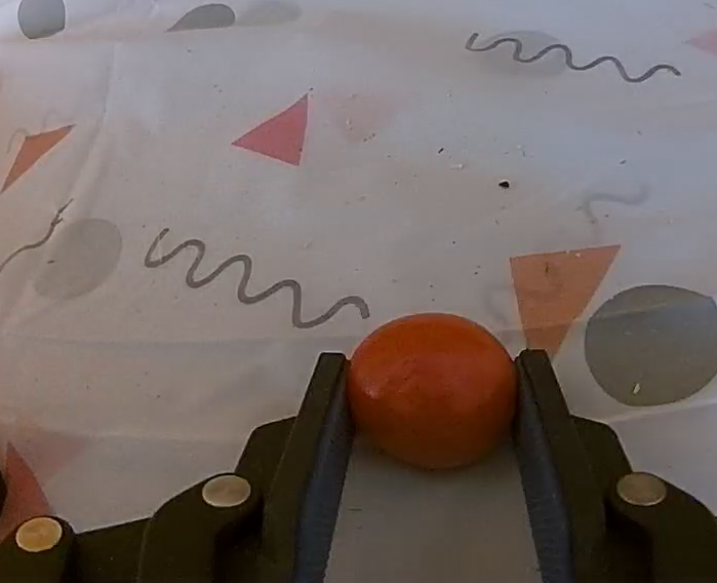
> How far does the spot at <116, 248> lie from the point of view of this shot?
About 17.0 cm.
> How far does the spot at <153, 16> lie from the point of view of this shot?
About 24.0 cm.
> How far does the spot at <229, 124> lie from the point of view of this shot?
About 19.0 cm.
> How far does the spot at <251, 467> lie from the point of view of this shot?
About 9.2 cm.
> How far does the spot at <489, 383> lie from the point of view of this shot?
About 10.6 cm.
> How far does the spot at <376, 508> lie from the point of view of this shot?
About 11.4 cm.
